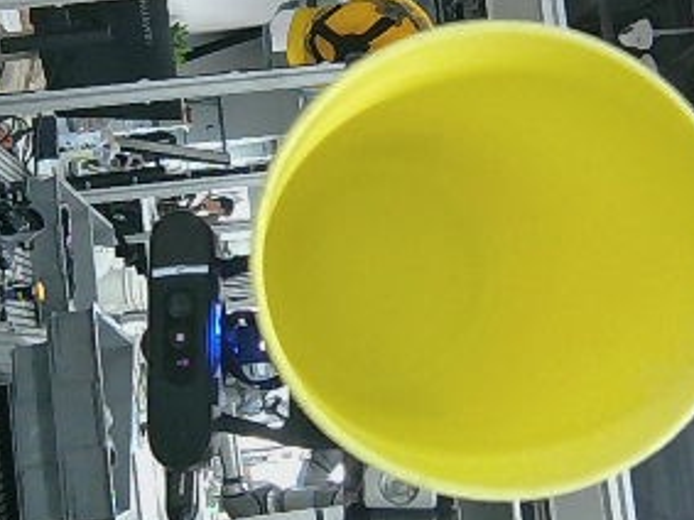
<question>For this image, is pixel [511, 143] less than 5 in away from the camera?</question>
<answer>No</answer>
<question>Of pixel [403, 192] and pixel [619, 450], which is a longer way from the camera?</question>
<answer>pixel [403, 192]</answer>
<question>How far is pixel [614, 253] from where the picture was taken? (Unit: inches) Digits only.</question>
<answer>10.6</answer>
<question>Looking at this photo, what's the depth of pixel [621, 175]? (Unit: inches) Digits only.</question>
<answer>10.2</answer>
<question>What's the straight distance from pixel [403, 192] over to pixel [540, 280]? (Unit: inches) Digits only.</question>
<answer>1.6</answer>
